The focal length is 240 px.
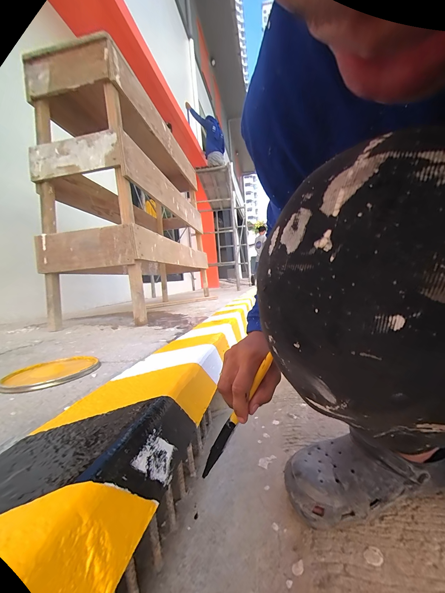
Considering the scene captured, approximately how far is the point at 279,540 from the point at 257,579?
0.051 metres

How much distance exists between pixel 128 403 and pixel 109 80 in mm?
1216

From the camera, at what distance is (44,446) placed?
0.765ft

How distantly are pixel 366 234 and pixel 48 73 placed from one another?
143.3cm

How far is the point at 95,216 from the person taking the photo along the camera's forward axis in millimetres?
1367

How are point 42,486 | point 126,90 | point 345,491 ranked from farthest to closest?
1. point 126,90
2. point 345,491
3. point 42,486

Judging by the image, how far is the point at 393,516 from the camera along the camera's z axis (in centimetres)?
33.2

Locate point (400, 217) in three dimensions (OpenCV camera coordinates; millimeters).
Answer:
(55, -24, 75)

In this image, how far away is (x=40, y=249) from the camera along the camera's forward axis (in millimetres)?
1011

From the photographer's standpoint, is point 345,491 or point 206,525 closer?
point 345,491

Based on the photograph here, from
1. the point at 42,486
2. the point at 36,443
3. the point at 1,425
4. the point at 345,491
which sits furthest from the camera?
the point at 345,491

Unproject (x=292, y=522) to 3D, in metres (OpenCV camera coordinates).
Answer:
(0.100, 0.322, 0.343)

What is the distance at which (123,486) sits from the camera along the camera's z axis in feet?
0.719

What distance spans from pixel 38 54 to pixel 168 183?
67.8 centimetres

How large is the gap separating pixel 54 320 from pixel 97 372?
79.9 cm

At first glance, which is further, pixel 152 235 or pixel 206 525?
pixel 152 235

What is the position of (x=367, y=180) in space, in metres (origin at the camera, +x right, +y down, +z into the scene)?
(0.051, -0.041, 0.084)

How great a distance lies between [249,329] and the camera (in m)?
0.404

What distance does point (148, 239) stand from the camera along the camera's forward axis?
1.052 meters

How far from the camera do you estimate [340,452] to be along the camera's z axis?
378mm

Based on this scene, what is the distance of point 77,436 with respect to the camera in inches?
9.63

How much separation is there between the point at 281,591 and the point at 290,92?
508mm

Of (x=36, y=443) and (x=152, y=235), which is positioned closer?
(x=36, y=443)
